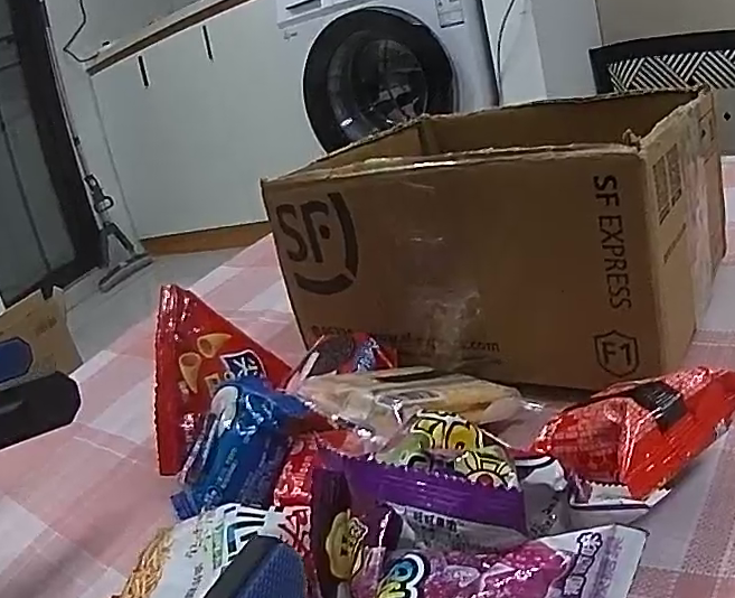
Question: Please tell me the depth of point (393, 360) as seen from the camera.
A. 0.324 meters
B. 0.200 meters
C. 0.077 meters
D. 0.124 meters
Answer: A

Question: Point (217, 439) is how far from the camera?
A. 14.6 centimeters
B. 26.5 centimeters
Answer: B

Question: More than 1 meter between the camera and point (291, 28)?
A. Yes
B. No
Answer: A

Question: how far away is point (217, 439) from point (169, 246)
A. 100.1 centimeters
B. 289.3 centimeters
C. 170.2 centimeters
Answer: B

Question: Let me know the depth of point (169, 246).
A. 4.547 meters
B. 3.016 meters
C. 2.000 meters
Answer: B

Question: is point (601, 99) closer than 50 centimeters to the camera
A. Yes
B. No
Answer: A

